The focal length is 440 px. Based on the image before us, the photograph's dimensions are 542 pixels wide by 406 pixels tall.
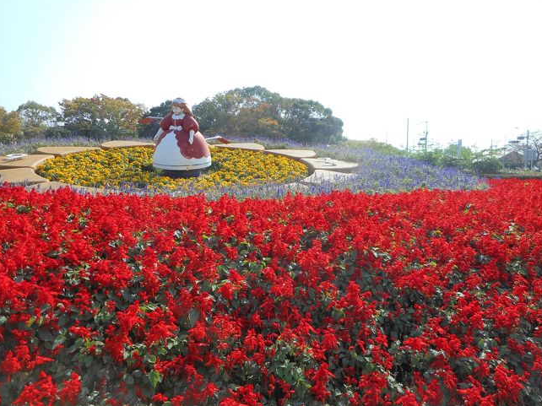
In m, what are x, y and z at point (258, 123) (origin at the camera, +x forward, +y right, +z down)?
(21.04, -0.58, -3.78)

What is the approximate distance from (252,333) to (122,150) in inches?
416

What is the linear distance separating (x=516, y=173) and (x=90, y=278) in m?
16.7

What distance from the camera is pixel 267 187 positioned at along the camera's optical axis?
7.70m

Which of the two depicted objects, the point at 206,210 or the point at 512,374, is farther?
the point at 206,210

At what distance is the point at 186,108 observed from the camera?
9.55 metres

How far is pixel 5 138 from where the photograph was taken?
18.6m

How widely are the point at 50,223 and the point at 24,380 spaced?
1.45 meters

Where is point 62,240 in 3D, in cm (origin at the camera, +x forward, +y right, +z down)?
(319, -150, 27)

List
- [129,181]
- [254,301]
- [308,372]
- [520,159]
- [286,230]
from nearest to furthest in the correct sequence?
1. [308,372]
2. [254,301]
3. [286,230]
4. [129,181]
5. [520,159]

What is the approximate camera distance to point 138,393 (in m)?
2.37

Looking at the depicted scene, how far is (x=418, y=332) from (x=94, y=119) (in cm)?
2063

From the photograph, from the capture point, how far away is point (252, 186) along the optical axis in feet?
26.6

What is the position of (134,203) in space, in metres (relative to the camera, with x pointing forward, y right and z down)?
(4.35, -1.34, 0.01)

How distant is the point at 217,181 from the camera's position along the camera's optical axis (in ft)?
30.4

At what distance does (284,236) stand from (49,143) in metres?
12.4

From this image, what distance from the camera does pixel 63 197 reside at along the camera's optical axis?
431cm

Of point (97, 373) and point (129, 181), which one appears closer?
point (97, 373)

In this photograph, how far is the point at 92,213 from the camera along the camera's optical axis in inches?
155

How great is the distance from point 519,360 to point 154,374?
2.56m

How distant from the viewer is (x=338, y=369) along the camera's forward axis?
2.97m

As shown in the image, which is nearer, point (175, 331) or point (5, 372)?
point (5, 372)

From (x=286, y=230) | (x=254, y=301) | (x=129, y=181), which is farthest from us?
(x=129, y=181)
